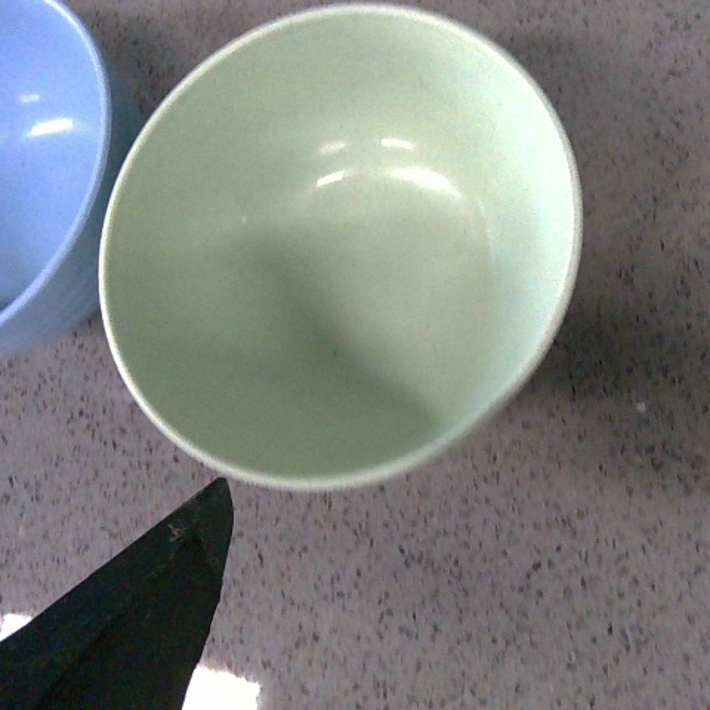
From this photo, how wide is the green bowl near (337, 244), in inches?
roughly 5.2in
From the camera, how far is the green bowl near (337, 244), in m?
Maybe 0.213m.
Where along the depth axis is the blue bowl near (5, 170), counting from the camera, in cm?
Somewhere near 24.4cm.
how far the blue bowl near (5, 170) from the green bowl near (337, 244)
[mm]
About 152mm, straight-line.
